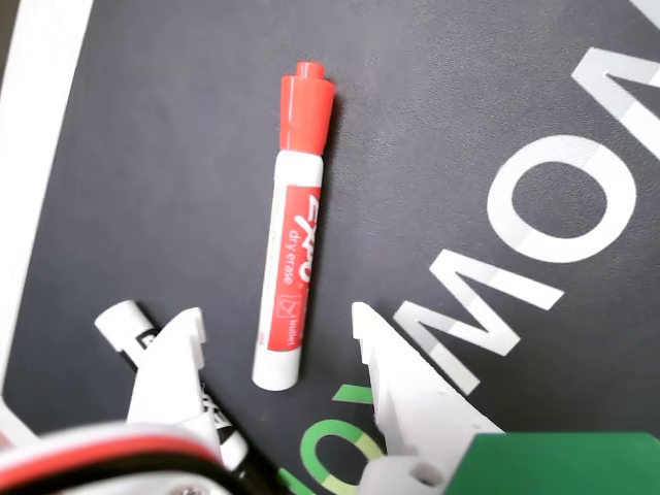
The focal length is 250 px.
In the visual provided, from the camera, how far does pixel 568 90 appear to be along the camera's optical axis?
88mm

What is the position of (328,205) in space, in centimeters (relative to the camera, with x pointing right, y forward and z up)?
(0.3, 12.8, 2.1)

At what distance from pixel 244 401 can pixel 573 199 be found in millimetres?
196

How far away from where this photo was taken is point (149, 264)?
16.8 centimetres

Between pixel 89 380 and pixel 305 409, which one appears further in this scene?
pixel 89 380

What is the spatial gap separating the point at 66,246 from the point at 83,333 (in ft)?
0.231

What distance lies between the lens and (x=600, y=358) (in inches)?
3.80

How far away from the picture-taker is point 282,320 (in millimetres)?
128

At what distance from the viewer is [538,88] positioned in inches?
3.60

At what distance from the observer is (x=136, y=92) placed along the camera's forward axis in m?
0.151

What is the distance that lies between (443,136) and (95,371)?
0.296 metres

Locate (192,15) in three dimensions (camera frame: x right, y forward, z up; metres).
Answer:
(-0.069, 0.132, 0.122)

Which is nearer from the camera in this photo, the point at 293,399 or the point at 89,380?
the point at 293,399

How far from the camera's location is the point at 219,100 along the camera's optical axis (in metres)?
0.134

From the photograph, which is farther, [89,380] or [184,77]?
[89,380]

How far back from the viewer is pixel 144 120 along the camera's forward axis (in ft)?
0.496

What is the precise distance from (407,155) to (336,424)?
148 mm

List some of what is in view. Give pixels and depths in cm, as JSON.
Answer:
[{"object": "red marker", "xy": [291, 259], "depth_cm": 12.2}]
